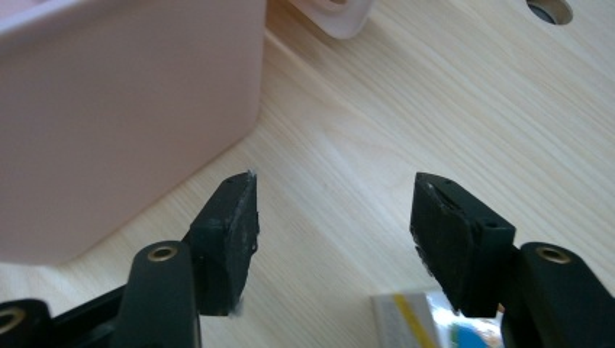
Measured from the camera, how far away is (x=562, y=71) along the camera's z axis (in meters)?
0.274

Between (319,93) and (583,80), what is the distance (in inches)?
9.43

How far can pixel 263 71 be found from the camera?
0.740ft

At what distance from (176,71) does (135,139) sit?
34 millimetres

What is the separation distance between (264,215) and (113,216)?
7.8 centimetres

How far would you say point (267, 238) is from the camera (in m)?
0.183

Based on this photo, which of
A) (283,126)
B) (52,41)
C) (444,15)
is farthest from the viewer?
(444,15)

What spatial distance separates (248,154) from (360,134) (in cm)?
7.7

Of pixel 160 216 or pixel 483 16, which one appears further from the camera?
pixel 483 16

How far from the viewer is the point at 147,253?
0.066 metres

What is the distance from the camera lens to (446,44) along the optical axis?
0.264 m

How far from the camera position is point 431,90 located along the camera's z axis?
0.243 metres

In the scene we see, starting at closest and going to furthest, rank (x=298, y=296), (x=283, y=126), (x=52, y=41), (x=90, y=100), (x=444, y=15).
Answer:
(x=52, y=41) → (x=90, y=100) → (x=298, y=296) → (x=283, y=126) → (x=444, y=15)

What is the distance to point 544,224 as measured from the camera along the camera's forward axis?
21.4 cm

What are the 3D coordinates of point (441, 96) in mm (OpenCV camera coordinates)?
(104, -60, 242)

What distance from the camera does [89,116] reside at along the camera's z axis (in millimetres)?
103

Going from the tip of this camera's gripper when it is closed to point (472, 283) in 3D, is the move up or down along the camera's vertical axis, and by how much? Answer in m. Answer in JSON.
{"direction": "down", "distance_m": 0.018}

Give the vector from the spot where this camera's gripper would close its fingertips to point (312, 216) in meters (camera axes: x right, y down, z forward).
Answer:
(-0.005, 0.020, 0.080)

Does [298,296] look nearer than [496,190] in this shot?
Yes

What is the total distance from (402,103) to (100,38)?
19.5 cm

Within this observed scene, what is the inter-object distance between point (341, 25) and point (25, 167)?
20.0 cm

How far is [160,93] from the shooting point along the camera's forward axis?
0.120 meters

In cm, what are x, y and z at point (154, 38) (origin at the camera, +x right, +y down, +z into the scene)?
(-4.8, -4.3, 10.0)

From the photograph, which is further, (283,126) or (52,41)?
(283,126)

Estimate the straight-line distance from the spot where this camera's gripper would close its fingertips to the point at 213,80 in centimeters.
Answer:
7.4

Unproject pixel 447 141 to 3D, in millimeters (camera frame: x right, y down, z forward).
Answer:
(102, -23, 227)

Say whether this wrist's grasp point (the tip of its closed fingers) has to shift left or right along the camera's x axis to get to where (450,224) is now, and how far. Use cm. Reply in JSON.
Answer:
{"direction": "right", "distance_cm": 2.6}
